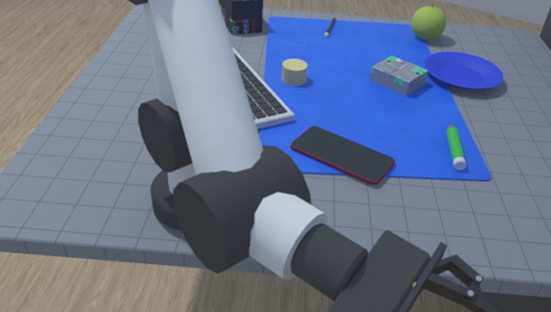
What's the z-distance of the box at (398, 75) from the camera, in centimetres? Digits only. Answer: 94.5
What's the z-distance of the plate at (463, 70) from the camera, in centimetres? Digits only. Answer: 102.9
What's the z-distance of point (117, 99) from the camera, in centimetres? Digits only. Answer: 89.5
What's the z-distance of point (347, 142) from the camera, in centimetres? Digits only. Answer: 80.6
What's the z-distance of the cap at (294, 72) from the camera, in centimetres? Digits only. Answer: 93.8
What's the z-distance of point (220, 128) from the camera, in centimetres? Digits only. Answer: 44.9
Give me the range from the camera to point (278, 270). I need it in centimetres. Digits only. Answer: 42.3
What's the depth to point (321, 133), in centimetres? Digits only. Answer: 82.2
